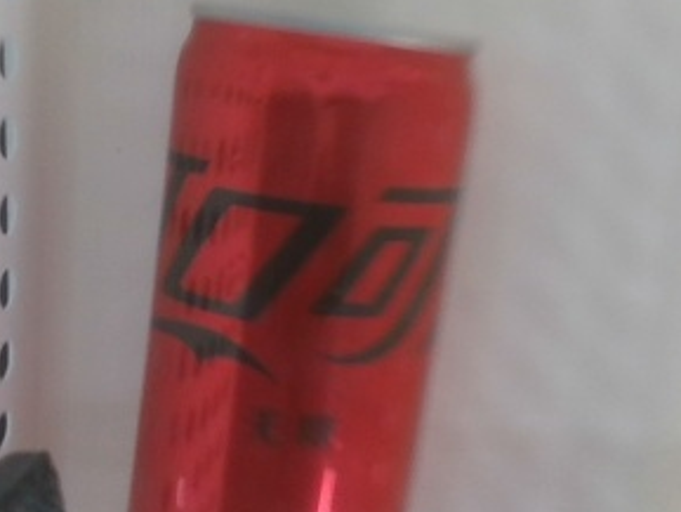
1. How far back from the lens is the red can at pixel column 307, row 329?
approximately 19.2 centimeters
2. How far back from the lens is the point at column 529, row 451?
approximately 24.3 centimeters
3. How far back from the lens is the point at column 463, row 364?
approximately 24.2 centimeters
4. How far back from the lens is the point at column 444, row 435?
approximately 24.5 centimeters
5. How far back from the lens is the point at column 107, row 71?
approximately 23.3 centimeters
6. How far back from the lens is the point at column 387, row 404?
approximately 20.2 centimeters
